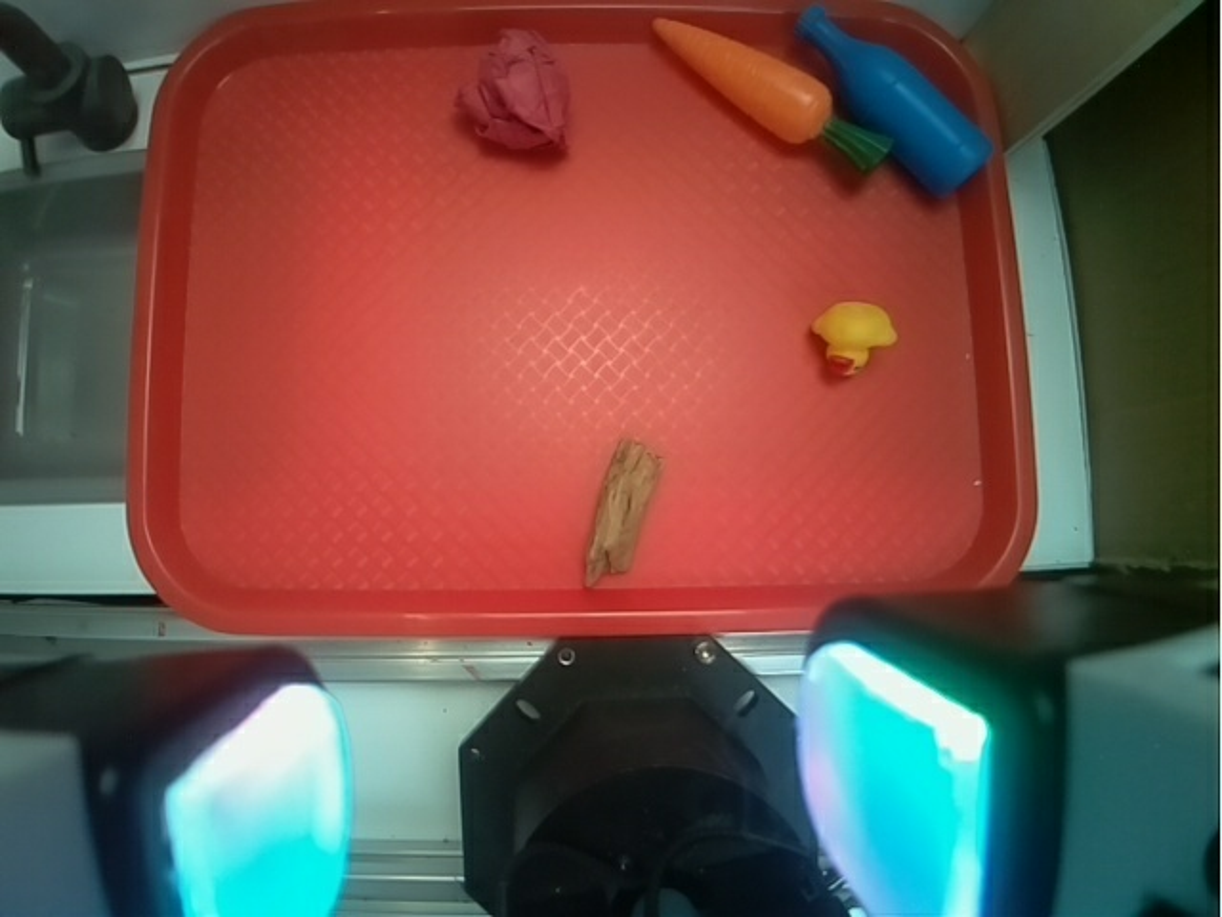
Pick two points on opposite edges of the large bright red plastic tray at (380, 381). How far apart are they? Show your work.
Physical size ≈ 40.9 cm
Opposite edges: (136, 319), (1022, 319)
Size in pixels = 1022 − 136 = 886 px
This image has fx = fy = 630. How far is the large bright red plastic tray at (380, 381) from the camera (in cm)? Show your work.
Distance = focal length × physical size ÷ size in pixels = 630 × 40.9 ÷ 886 = 29.1 cm
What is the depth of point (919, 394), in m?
0.29
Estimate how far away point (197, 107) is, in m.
0.30
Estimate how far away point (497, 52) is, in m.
0.28
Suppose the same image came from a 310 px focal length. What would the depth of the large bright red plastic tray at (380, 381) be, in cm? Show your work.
Distance = focal length × physical size ÷ size in pixels = 310 × 40.9 ÷ 886 = 14.3 cm
